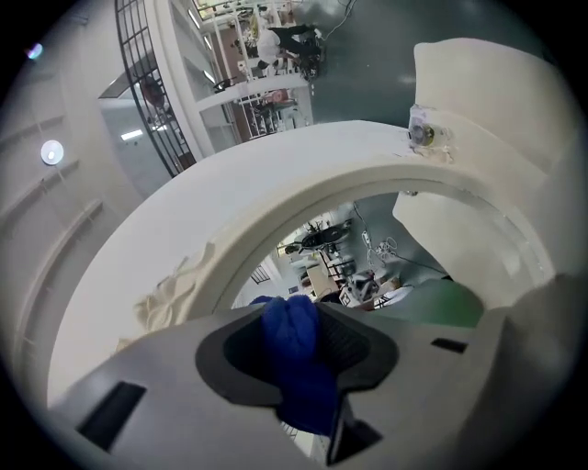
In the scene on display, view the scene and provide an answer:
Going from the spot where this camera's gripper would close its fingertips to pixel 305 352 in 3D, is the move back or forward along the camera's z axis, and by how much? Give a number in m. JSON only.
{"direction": "back", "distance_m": 0.039}

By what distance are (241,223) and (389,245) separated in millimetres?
2341

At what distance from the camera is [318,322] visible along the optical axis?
8.7cm

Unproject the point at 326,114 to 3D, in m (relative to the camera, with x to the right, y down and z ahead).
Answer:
(0.607, -2.241, 2.057)

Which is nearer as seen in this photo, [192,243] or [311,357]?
[311,357]

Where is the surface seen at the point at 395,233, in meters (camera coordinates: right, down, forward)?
(1.448, -0.018, 1.721)

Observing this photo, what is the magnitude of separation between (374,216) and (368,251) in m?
0.798

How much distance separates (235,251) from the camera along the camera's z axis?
0.471 ft

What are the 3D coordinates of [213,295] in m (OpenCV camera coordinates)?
(-0.078, 0.058, 0.117)

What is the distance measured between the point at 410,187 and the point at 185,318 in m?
0.417

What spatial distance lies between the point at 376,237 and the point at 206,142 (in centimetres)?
403.6

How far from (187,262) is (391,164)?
35.2cm

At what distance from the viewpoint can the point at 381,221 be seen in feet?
6.313

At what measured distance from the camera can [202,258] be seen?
128 millimetres

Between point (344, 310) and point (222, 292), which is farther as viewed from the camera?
point (222, 292)

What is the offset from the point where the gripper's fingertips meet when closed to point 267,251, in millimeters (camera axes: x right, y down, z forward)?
(-44, -30, 77)

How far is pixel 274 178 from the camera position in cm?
23.4

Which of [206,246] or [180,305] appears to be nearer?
[180,305]

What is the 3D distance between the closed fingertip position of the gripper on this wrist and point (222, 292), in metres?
0.082

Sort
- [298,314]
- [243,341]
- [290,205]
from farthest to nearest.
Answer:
[290,205] → [298,314] → [243,341]

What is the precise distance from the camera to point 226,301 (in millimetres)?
128

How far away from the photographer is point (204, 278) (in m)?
0.116

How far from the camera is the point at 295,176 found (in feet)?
0.733

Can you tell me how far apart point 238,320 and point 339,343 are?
61 mm

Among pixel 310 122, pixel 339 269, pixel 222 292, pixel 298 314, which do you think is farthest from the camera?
pixel 339 269

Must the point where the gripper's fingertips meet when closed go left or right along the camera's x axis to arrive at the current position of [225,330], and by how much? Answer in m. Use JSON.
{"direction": "left", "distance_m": 0.042}

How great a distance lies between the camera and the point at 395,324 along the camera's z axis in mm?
54
